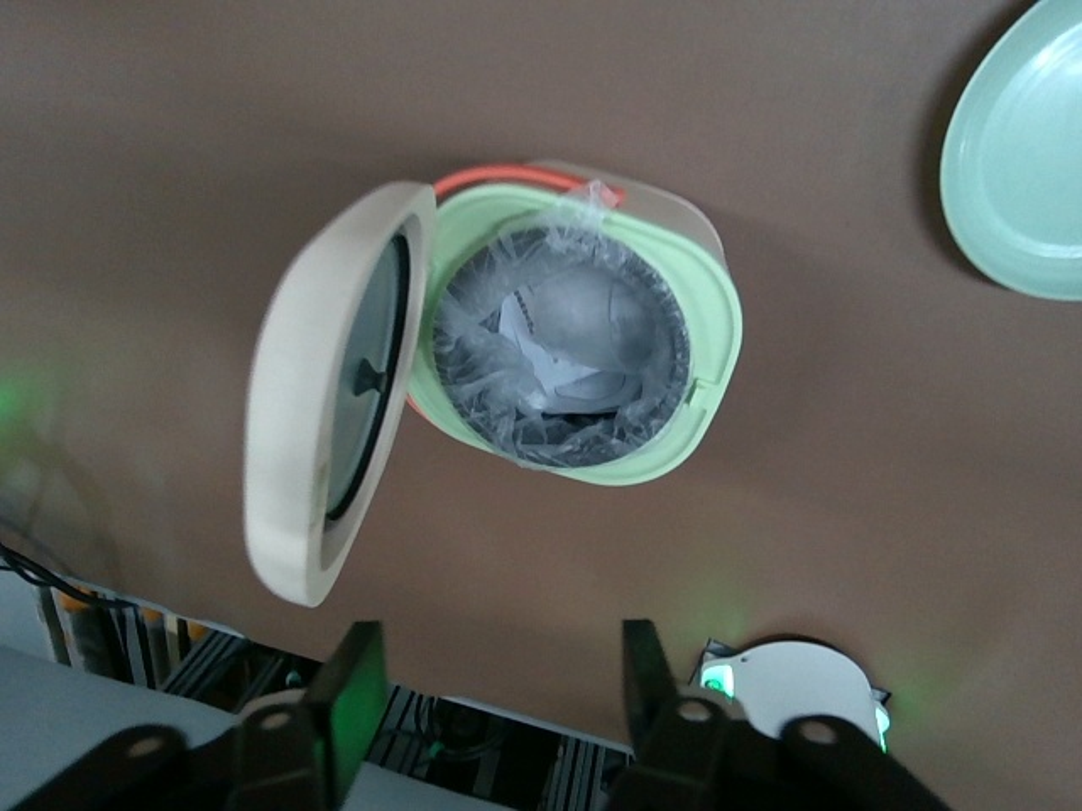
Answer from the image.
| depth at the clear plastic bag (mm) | 362 |
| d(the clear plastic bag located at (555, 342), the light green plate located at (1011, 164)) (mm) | 320 |
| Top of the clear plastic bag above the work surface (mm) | 176 |
